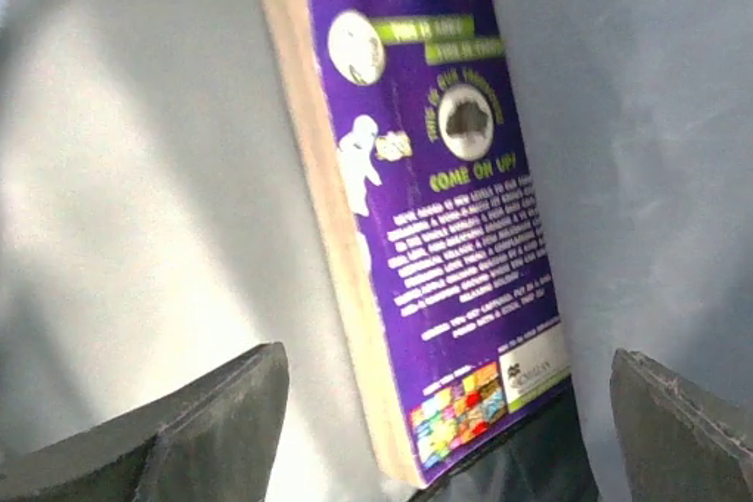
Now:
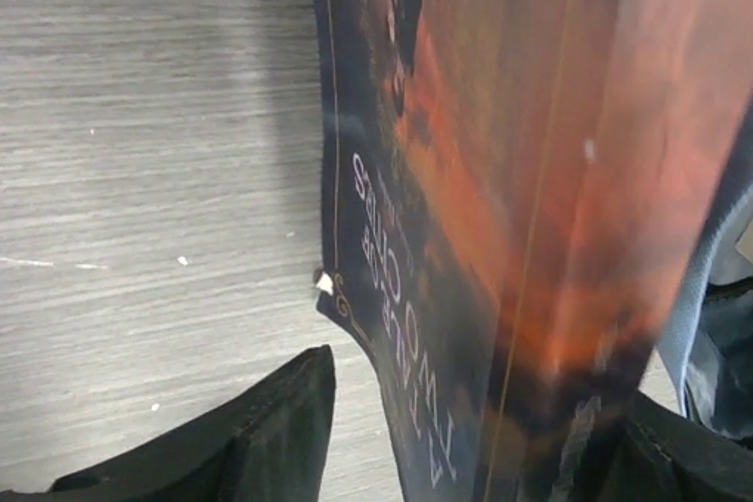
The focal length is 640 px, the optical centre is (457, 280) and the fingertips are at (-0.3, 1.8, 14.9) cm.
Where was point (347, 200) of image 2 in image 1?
out of view
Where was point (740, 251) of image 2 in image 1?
[386, 483]
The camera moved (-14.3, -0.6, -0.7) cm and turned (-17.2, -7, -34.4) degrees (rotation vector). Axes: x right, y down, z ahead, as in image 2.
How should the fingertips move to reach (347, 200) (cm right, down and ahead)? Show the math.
Match in image 1: out of view, so can't triangulate
Depth ≈ 17.9 cm
Right of the camera = (x - centre x) × depth / focal length = (347 - 457) × 17.9 / 640 = -3.1 cm
Down from the camera = (y - centre y) × depth / focal length = (200 - 280) × 17.9 / 640 = -2.2 cm
Offset = (right, down, depth) - fingertips = (-3.1, -2.2, 17.9) - (-0.3, 1.8, 14.9) = (-2.8, -4.0, 3.0) cm
Is that point where the fingertips would close? no
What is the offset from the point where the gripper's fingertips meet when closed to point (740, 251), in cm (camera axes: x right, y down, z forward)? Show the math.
Match in image 1: (386, 483)
Lens distortion: small
With the camera's turn undone = (386, 483) rotated by (17.2, 7, 34.4) degrees = (419, 245)
Disparity in x = 419 - 740 = -321 px
Pixels from centre = 419 - 457 = -38 px
Depth = (focal length × move right - pixels from centre × move ahead) / disparity = (640 × (-14.3) - (-38) × (-0.7)) / (-321) = (-9152 - 26.6) / (-321) = -9178.6 / (-321) = 28.6 cm
Right of the camera = (x - centre x) × depth / focal length = (740 - 457) × 28.6 / 640 = 12.6 cm
Down from the camera = (y - centre y) × depth / focal length = (251 - 280) × 28.6 / 640 = -1.3 cm
Offset = (right, down, depth) - fingertips = (12.6, -1.3, 28.6) - (-0.3, 1.8, 14.9) = (12.9, -3.1, 13.7) cm
Is that point where the fingertips would close? no
